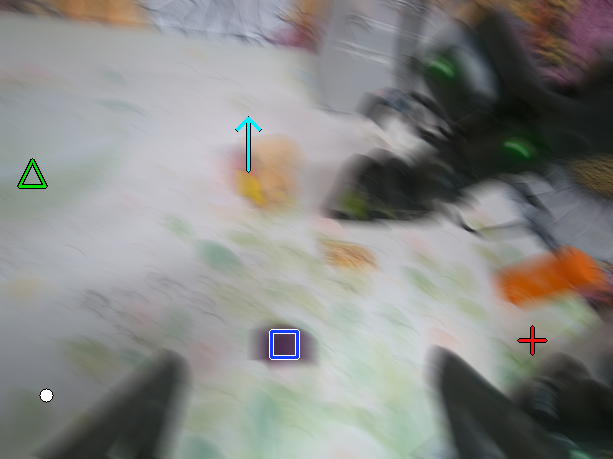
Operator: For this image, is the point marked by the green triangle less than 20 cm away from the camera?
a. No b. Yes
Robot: a. No
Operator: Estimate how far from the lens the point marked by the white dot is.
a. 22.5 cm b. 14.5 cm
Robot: a. 22.5 cm
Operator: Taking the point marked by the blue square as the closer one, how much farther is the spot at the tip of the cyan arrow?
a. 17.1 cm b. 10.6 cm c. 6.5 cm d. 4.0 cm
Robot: a. 17.1 cm
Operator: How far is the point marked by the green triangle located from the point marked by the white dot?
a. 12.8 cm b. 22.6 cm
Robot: b. 22.6 cm
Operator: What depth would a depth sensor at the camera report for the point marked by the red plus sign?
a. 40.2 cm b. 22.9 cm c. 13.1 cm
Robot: a. 40.2 cm
